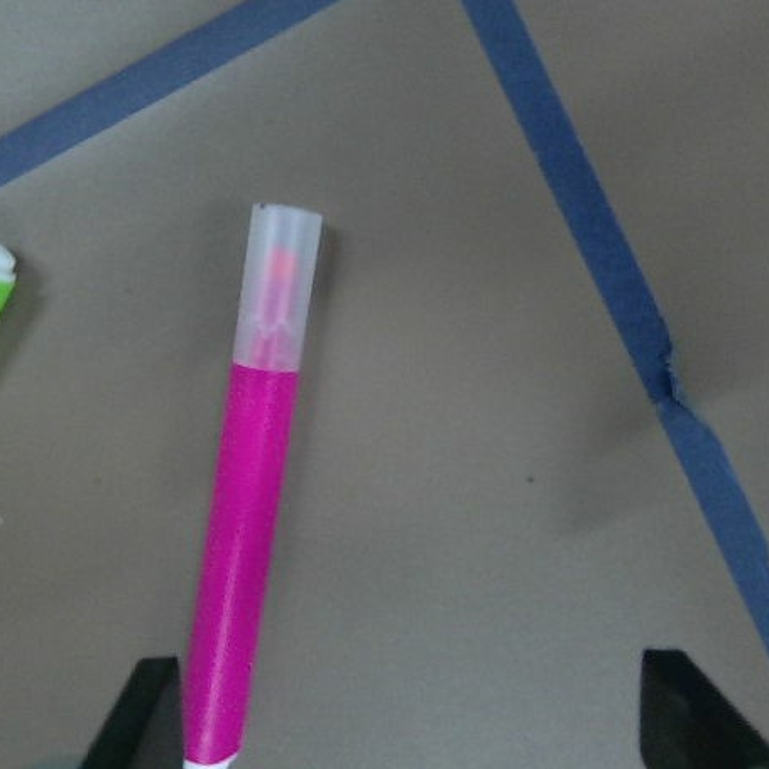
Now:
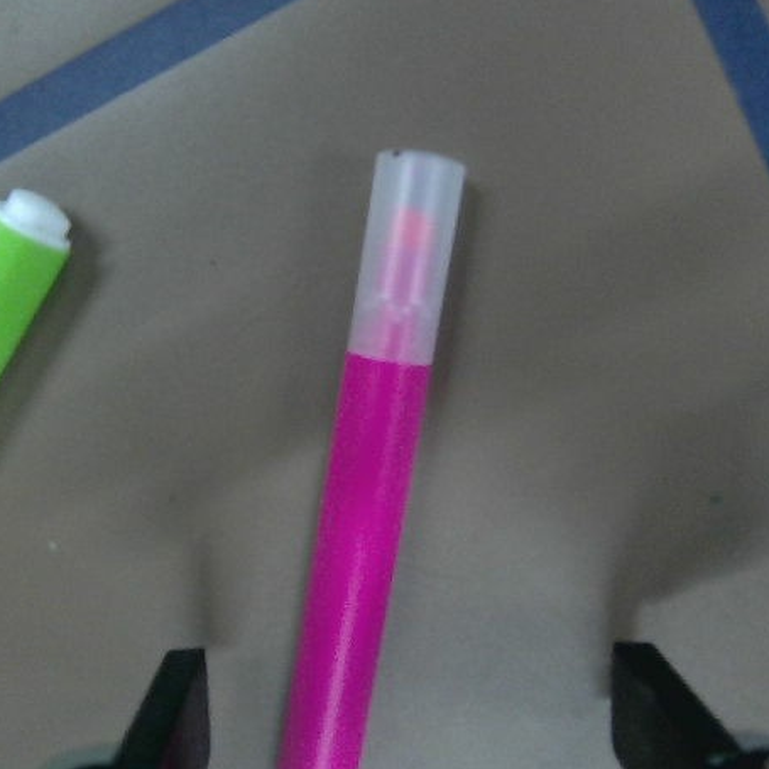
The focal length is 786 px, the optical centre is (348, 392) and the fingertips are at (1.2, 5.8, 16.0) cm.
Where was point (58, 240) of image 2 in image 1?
[5, 275]
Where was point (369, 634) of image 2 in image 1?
[251, 591]
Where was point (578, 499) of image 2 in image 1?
[421, 480]
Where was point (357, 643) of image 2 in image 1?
[240, 599]
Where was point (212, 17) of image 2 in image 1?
[126, 96]
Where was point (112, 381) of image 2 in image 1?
[49, 386]
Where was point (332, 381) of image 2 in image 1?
[222, 383]
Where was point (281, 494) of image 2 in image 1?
[184, 475]
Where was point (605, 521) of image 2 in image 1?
[443, 497]
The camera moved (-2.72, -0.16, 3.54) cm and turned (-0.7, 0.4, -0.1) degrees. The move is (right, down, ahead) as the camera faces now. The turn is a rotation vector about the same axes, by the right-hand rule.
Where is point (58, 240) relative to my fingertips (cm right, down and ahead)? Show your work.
In image 1: (5, 275)
Lens distortion: small
Corrected for the turn = (5, 275) rotated by (0.7, -0.4, 0.1) degrees = (-2, 264)
Disparity in x = -2 - 58 = -60 px
Pixels from centre = -2 - 348 = -350 px
Depth = (focal length * move right - pixels from centre * move ahead) / disparity = (786 * (-2.72) - (-350) * 3.54) / (-60) = (-2137.92 - (-1239)) / (-60) = -898.92 / (-60) = 15.0 cm
Right of the camera = (x - centre x) * depth / focal length = (58 - 348) * 15.0 / 786 = -5.5 cm
Down from the camera = (y - centre y) * depth / focal length = (240 - 392) * 15.0 / 786 = -2.9 cm
Offset = (right, down, depth) - fingertips = (-5.5, -2.9, 15.0) - (1.2, 5.8, 16.0) = (-6.7, -8.7, -1.0) cm
Would the fingertips close on that exact spot? no
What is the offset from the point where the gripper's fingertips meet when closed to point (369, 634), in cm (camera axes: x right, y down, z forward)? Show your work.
In image 1: (251, 591)
Lens distortion: small
Corrected for the turn = (251, 591) rotated by (0.7, -0.4, 0.1) degrees = (245, 581)
Disparity in x = 245 - 369 = -124 px
Pixels from centre = 245 - 348 = -103 px
Depth = (focal length * move right - pixels from centre * move ahead) / disparity = (786 * (-2.72) - (-103) * 3.54) / (-124) = (-2137.92 - (-364.62)) / (-124) = -1773.3 / (-124) = 14.3 cm
Right of the camera = (x - centre x) * depth / focal length = (369 - 348) * 14.3 / 786 = 0.4 cm
Down from the camera = (y - centre y) * depth / focal length = (634 - 392) * 14.3 / 786 = 4.4 cm
Offset = (right, down, depth) - fingertips = (0.4, 4.4, 14.3) - (1.2, 5.8, 16.0) = (-0.8, -1.4, -1.7) cm
Would the fingertips close on that exact spot? maybe
